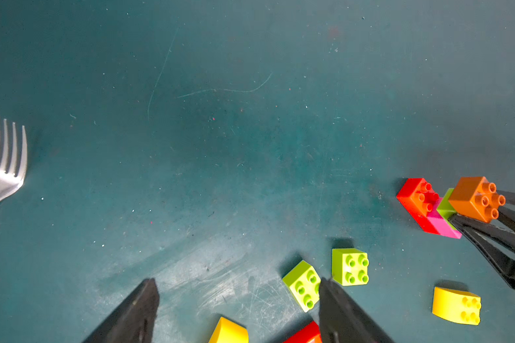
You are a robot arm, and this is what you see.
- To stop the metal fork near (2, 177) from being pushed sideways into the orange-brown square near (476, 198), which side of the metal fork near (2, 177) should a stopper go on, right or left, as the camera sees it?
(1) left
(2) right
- (2) right
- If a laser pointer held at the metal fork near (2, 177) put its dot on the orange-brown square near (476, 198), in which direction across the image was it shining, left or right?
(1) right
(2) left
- (1) right
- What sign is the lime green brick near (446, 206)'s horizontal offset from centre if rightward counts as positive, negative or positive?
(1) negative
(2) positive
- (2) positive
